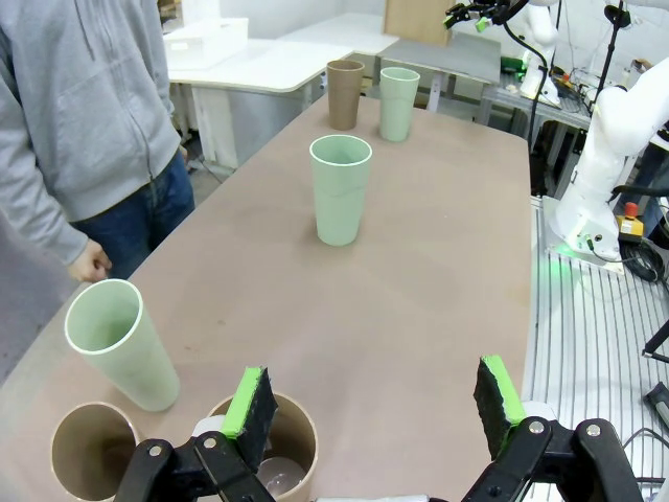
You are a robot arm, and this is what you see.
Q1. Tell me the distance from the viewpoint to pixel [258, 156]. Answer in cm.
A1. Roughly 80.4 centimetres.

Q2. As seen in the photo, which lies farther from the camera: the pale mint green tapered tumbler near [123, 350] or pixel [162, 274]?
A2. I think pixel [162, 274].

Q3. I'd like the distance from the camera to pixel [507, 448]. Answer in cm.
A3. About 8.0 centimetres from the camera.

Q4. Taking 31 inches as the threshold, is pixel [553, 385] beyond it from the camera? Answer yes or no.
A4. no

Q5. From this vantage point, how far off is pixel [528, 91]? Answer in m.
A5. The camera is 1.672 metres from pixel [528, 91].

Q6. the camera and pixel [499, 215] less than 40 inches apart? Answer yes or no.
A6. yes

